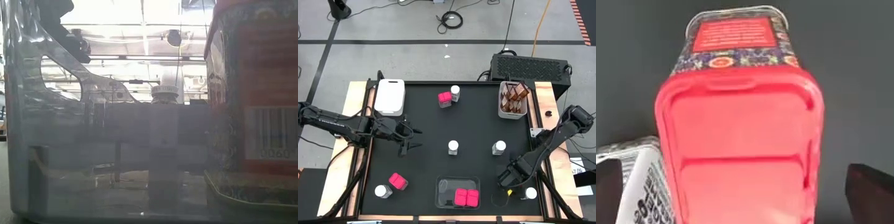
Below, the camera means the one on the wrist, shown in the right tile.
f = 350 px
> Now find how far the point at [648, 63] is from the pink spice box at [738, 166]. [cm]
That's roughly 9.2cm.
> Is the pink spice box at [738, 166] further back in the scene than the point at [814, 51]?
no
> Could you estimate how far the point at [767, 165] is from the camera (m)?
Maybe 0.104m.
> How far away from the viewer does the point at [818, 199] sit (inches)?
Roughly 8.5in.
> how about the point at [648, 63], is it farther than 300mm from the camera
no
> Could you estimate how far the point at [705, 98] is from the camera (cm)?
Roughly 9.5cm.
